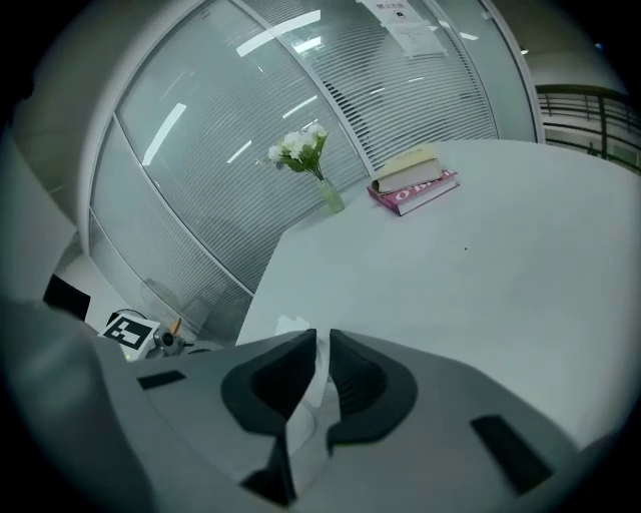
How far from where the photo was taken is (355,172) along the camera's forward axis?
2.336 feet

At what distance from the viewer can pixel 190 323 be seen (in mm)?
1322

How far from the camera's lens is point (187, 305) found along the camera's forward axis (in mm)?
1176

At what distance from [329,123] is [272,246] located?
2.444 ft

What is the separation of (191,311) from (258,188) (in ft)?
4.76

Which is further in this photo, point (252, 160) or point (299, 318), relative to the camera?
point (252, 160)

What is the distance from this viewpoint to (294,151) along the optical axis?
0.37 m

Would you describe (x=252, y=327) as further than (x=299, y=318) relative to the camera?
Yes

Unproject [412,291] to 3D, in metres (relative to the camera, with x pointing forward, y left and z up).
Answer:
(0.165, -0.107, -0.041)

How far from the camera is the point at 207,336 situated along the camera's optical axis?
4.760 feet

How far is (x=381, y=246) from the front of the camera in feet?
0.86

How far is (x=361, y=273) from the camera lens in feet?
0.79

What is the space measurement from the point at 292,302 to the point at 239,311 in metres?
1.24

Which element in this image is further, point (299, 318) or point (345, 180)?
point (345, 180)

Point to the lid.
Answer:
(291, 326)

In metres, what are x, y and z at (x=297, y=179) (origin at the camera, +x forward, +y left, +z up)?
(0.724, 0.131, 0.400)

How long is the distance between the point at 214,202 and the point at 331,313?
0.93 metres

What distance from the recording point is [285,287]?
350 mm
